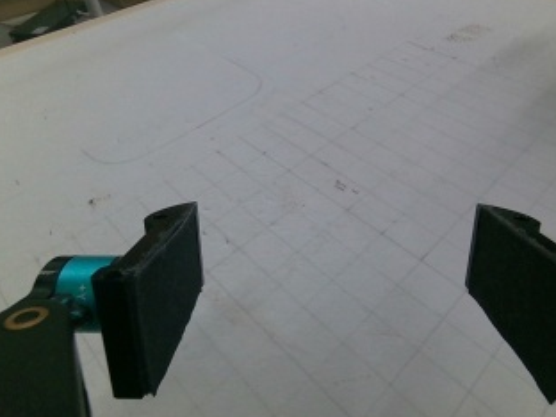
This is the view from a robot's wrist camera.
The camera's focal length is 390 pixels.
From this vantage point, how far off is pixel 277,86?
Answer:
Roughly 306 mm
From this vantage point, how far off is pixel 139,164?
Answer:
Roughly 252 mm
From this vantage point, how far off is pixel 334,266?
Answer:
Roughly 190 mm
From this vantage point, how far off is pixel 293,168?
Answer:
Roughly 241 mm
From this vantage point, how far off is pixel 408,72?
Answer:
Roughly 311 mm
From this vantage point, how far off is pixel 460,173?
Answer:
Roughly 229 mm
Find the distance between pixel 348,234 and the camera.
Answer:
Roughly 203 mm
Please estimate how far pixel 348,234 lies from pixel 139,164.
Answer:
Roughly 141 mm
